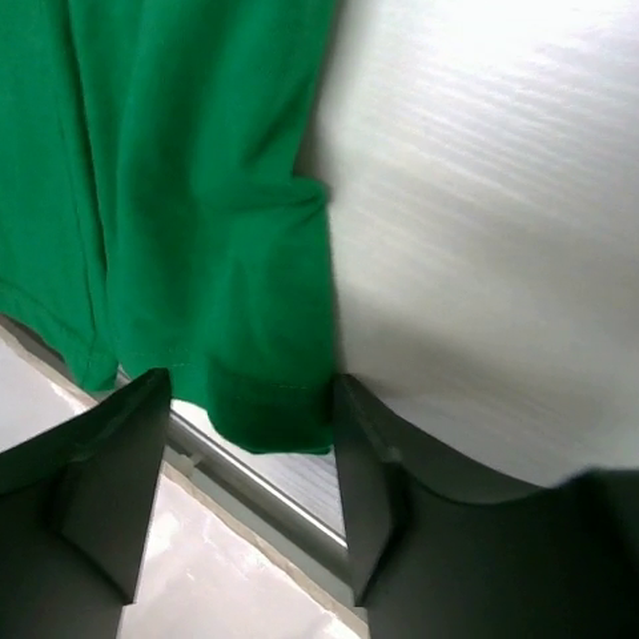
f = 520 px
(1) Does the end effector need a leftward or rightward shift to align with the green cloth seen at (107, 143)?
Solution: left
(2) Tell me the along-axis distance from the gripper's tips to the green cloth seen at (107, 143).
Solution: 57mm
